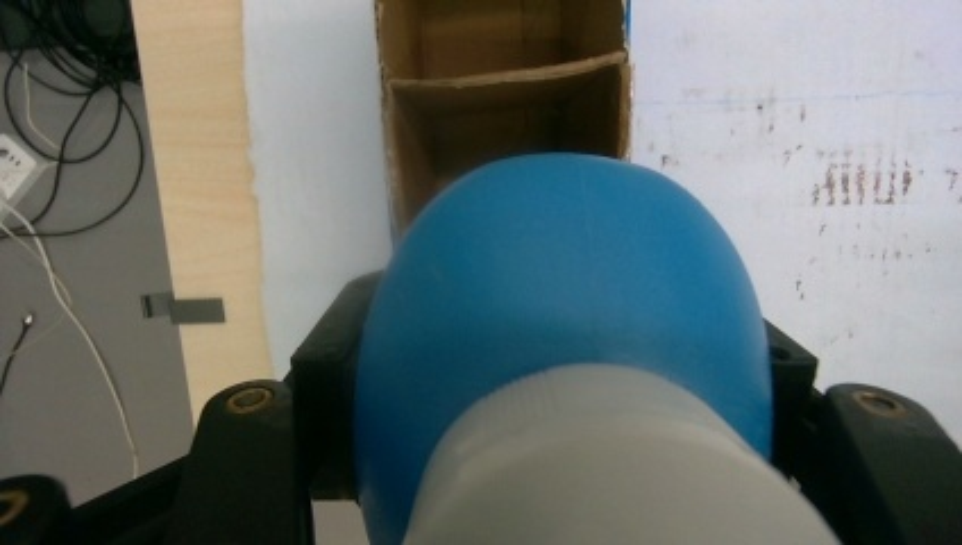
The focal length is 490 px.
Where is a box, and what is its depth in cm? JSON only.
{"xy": [486, 62], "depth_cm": 34.6}
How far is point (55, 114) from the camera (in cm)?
100.3
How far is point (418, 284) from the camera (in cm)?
7.5
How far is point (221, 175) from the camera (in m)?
0.384
